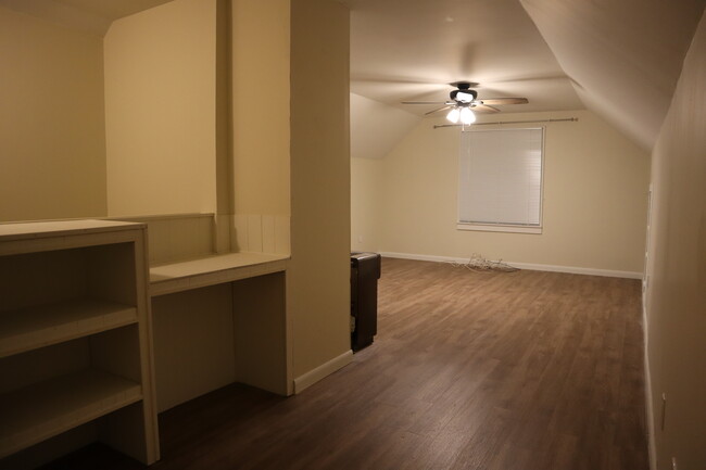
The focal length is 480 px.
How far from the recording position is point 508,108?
7.03 m

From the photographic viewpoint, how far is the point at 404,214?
8547 millimetres

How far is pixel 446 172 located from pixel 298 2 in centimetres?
561

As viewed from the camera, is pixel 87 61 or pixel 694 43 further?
pixel 87 61

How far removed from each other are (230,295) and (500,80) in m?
3.82

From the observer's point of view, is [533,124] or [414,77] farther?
[533,124]

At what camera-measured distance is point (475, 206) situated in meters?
7.88

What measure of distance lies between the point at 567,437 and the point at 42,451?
2564 millimetres

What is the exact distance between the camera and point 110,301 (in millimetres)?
2227

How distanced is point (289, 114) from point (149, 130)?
1.16 meters

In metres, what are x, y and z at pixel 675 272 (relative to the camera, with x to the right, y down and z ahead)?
(1.18, 0.14, 1.76)

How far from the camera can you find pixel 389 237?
876cm

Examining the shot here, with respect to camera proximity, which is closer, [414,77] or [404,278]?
[414,77]

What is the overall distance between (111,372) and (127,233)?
2.45ft

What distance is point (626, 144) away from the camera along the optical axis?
6.73 metres

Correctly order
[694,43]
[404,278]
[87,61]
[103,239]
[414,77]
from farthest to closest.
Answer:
[404,278] → [414,77] → [87,61] → [103,239] → [694,43]

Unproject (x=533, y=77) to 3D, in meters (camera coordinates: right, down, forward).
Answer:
(1.90, -1.65, 5.02)

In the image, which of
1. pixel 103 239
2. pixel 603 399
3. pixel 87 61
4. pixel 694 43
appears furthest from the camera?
pixel 87 61

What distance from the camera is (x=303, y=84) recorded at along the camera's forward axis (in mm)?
2910

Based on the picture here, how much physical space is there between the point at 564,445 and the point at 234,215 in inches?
89.8

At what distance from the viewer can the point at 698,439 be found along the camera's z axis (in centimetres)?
106

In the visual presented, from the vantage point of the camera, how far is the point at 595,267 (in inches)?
277

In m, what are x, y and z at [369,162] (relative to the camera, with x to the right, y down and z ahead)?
(0.30, -1.28, 8.39)
